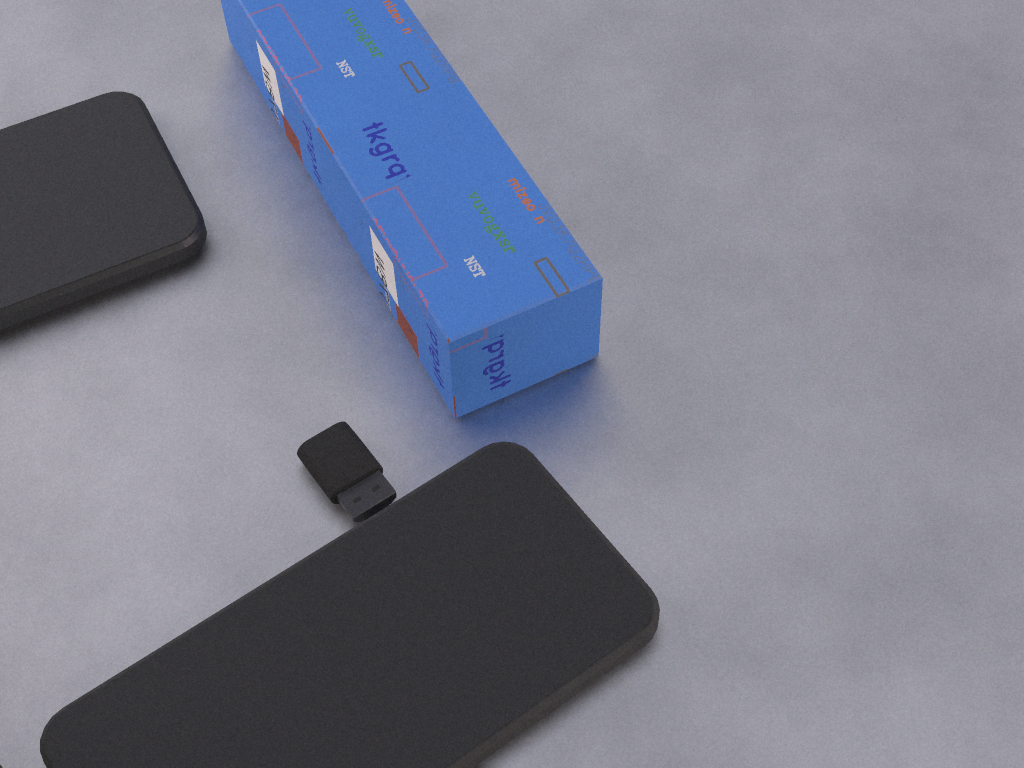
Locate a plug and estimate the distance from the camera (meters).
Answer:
(347, 471), 0.404 meters

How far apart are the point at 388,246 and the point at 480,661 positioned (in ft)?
0.394

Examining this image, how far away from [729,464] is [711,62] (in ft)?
0.537

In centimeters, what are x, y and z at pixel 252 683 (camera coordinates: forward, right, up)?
(36.9, -6.5, -7.6)

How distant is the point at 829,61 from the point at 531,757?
0.885ft

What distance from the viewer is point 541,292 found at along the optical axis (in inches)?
15.80

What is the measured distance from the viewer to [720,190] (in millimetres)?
473

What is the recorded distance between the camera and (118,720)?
364 millimetres

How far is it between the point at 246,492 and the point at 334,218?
0.338 ft

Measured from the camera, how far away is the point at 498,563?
0.388 m

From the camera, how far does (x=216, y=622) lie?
1.244 ft

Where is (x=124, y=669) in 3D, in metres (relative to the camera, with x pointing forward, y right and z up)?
(0.374, -0.099, -0.073)

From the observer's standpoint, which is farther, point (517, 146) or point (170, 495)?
point (517, 146)

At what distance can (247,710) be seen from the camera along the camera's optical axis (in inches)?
14.38

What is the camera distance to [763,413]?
42.3 cm

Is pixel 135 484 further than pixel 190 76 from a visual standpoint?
No

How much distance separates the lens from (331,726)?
0.362m

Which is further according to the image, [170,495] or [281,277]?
[281,277]
